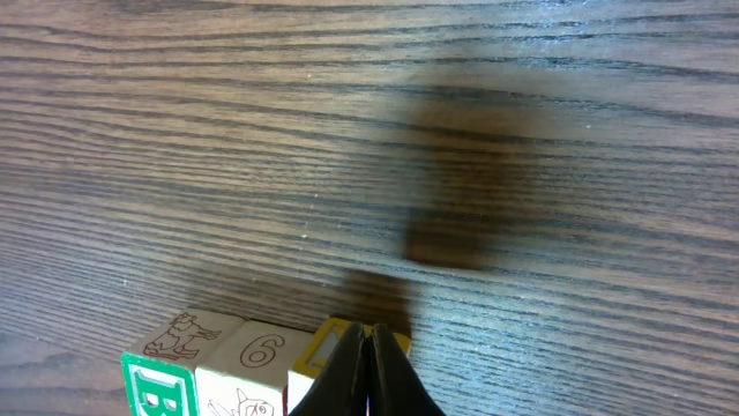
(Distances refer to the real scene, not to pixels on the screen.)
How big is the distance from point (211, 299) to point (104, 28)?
10.4 centimetres

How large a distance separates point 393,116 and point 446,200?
0.029 meters

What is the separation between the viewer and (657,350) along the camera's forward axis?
102 mm

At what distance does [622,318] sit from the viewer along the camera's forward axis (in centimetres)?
10.2

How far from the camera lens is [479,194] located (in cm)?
10.6

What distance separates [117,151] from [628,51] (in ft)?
0.546

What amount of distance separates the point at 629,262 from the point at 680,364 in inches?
1.26

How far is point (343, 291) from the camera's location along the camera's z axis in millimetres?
126

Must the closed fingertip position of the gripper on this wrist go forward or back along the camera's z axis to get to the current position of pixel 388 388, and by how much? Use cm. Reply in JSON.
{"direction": "back", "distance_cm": 3.3}

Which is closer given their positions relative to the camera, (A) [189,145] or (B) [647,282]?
(B) [647,282]

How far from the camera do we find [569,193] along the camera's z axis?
0.324ft

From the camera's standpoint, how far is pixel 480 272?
111 millimetres

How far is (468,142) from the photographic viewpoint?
10.3cm

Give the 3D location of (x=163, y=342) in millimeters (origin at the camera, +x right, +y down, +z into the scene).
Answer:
(-69, 46, 126)

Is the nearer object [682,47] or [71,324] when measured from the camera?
[682,47]

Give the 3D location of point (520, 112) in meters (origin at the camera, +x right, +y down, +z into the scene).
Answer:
(0.040, -0.024, 0.097)

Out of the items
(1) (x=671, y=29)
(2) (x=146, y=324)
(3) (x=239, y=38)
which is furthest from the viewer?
(2) (x=146, y=324)

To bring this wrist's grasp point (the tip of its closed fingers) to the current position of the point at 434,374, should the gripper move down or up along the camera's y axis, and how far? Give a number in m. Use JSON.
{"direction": "down", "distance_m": 0.021}

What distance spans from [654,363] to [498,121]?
0.080m

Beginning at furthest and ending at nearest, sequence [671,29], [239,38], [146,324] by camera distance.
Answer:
1. [146,324]
2. [239,38]
3. [671,29]

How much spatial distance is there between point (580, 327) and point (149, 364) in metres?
0.132

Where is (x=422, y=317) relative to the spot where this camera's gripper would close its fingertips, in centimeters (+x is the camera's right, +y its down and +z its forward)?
(1.8, 0.1, 2.5)

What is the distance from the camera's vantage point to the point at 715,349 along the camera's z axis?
0.320ft

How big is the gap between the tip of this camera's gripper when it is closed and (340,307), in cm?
3.5

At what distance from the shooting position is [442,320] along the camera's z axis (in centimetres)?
11.8

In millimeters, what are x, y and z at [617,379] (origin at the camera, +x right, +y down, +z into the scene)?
(72, 50, 107)
